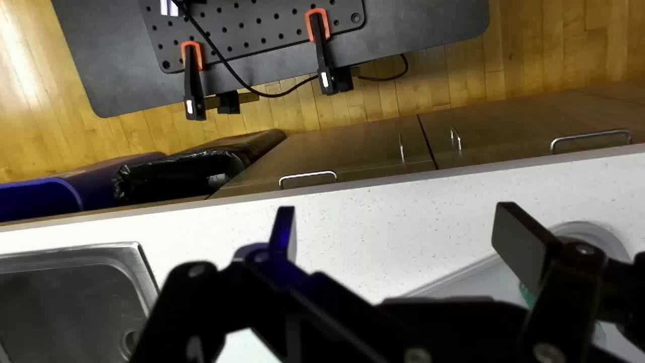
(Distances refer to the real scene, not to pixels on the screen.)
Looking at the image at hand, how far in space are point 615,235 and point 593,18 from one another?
96.0 centimetres

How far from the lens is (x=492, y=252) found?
493mm

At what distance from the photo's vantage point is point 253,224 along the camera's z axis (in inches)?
21.51

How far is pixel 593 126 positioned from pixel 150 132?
4.895ft

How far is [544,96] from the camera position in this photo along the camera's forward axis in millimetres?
1065

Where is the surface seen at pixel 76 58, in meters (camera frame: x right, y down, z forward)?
(-0.385, -0.183, 0.567)

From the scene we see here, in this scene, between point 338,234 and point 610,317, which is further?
point 338,234

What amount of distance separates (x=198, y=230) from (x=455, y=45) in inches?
40.33

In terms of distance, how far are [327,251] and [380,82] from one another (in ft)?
2.901

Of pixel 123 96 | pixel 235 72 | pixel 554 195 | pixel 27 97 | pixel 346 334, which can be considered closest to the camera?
pixel 346 334

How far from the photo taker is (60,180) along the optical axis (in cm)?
105.3

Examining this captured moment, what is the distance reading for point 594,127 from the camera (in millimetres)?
622

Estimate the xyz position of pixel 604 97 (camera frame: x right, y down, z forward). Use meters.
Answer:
(0.677, -0.195, 0.893)

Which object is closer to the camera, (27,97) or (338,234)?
(338,234)

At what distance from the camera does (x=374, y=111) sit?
1317mm

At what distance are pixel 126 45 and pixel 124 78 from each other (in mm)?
50

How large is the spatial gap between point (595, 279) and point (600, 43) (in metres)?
1.358

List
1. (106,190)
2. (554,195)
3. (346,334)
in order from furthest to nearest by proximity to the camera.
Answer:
(106,190)
(554,195)
(346,334)

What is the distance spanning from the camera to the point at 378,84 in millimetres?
1286

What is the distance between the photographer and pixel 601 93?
94.9cm

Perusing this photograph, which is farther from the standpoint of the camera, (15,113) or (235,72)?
(15,113)

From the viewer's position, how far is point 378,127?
114.4 centimetres

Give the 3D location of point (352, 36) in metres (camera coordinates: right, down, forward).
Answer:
(0.035, -0.185, 0.481)
